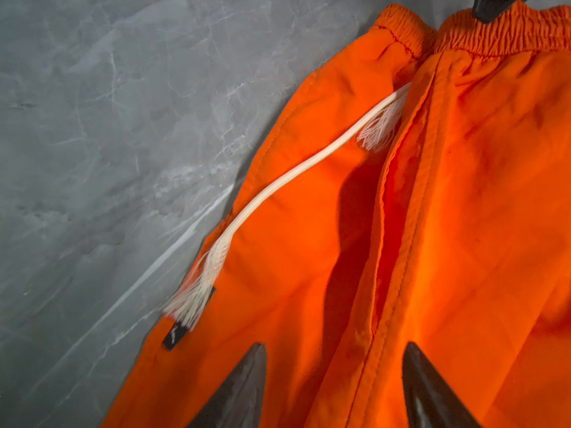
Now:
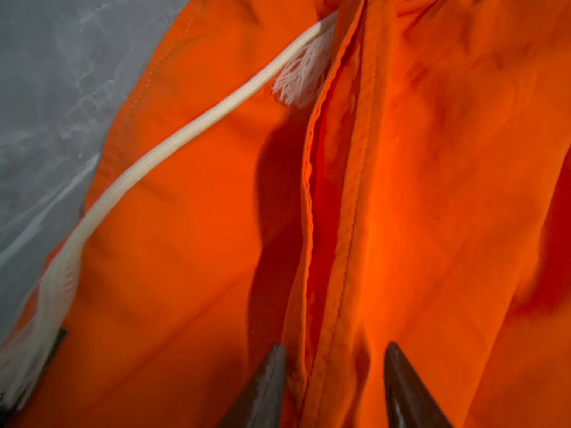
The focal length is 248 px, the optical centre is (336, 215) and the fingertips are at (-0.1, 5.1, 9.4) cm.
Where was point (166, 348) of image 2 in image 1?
[274, 310]
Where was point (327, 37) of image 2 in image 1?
[399, 102]
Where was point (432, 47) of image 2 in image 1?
[481, 110]
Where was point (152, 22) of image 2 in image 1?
[271, 95]
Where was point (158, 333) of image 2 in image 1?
[271, 299]
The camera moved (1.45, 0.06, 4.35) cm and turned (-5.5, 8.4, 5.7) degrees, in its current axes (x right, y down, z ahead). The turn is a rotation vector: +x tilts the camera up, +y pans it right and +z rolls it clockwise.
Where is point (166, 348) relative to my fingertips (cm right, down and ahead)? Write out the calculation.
Match in image 1: (274, 310)
Lens distortion: small
With the camera's turn undone = (274, 310) rotated by (5.5, -8.4, -5.7) degrees = (245, 295)
Parallax in x = 245 - 166 = 79 px
Pixels from centre = 245 - 336 = -91 px
Depth = (focal length × move right - pixels from centre × move ahead) / parallax = (248 × 1.45 - (-91) × 4.35) / 79 = (359.6 - (-395.85)) / 79 = 755.45 / 79 = 9.6 cm
Right of the camera ≈ -6.6 cm
Down from the camera ≈ 4.8 cm
Offset = (right, down, depth) - fingertips = (-6.6, 4.8, 9.6) - (-0.1, 5.1, 9.4) = (-6.5, -0.3, 0.2) cm
Between the fingers? no
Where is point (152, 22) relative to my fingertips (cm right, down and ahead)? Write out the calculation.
Match in image 1: (271, 95)
Lens distortion: small
With the camera's turn undone = (271, 95) rotated by (5.5, -8.4, -5.7) degrees = (211, 66)
Parallax in x = 211 - 152 = 59 px
Pixels from centre = 211 - 336 = -125 px
Depth = (focal length × move right - pixels from centre × move ahead) / parallax = (248 × 1.45 - (-125) × 4.35) / 59 = (359.6 - (-543.75)) / 59 = 903.35 / 59 = 15.3 cm
Right of the camera ≈ -11.4 cm
Down from the camera ≈ -11.2 cm
Offset = (right, down, depth) - fingertips = (-11.4, -11.2, 15.3) - (-0.1, 5.1, 9.4) = (-11.3, -16.3, 5.9) cm
Between the fingers? no
